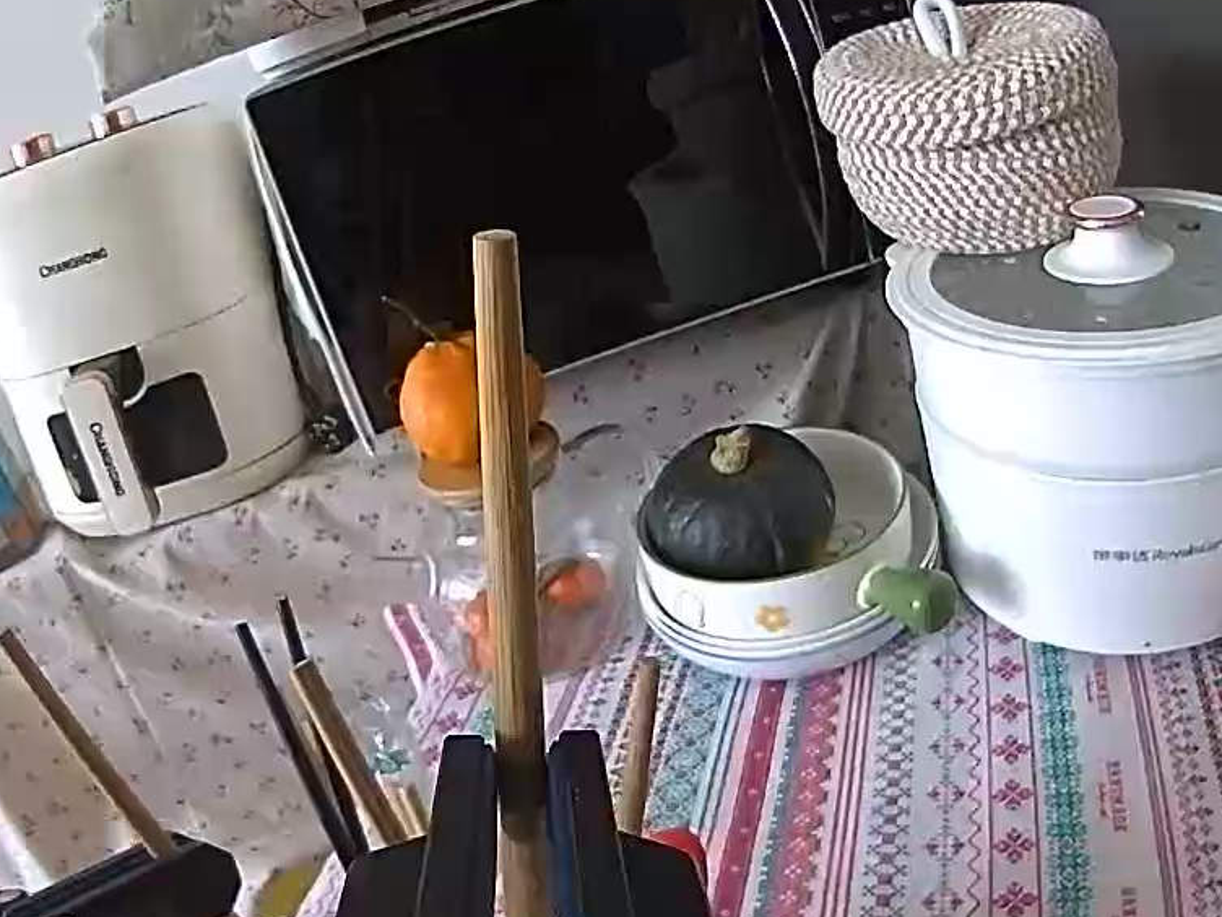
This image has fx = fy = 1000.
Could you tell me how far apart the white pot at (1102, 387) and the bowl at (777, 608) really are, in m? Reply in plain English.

The real-world distance between the white pot at (1102, 387) and the bowl at (777, 608) is approximately 0.190m.

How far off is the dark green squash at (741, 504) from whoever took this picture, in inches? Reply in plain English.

The distance from the camera to the dark green squash at (741, 504) is 19.6in.

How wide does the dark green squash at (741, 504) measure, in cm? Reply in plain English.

Edge to edge, the dark green squash at (741, 504) spans 10.3cm.

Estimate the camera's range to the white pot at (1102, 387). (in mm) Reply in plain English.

The z-distance from the camera to the white pot at (1102, 387) is 360mm.

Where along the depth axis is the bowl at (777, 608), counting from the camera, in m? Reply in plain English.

In camera coordinates, the bowl at (777, 608) has a depth of 0.477m.

